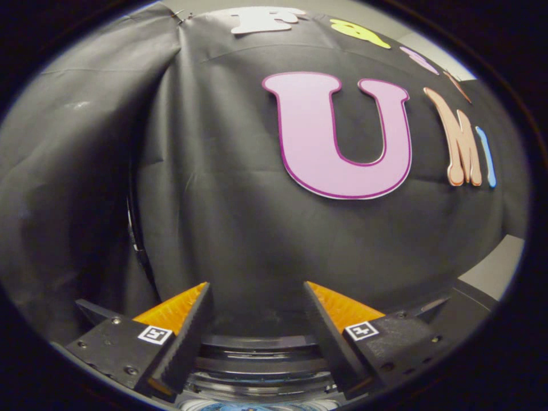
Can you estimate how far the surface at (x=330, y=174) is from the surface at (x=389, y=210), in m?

0.148 metres

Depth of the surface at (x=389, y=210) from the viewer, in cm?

32.3 centimetres

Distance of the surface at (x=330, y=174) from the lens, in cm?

31.9 centimetres

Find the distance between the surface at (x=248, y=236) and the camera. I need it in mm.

339 millimetres

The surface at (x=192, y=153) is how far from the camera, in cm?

30.4 centimetres

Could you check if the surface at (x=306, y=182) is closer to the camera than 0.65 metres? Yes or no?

Yes

